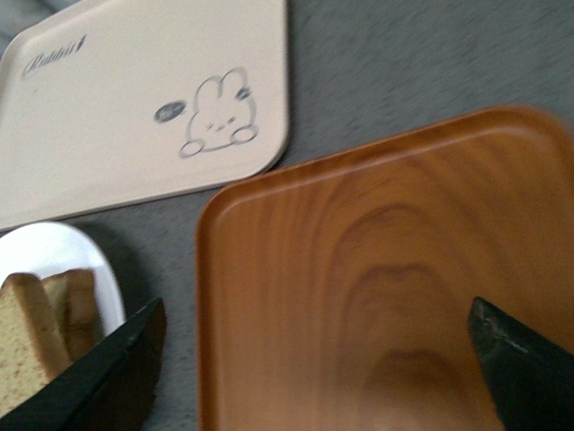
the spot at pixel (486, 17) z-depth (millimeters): 247
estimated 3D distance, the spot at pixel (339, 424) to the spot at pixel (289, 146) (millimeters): 174
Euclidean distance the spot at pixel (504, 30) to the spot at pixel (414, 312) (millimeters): 178
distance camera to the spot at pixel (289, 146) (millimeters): 273
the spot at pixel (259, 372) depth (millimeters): 225
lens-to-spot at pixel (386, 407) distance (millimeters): 192
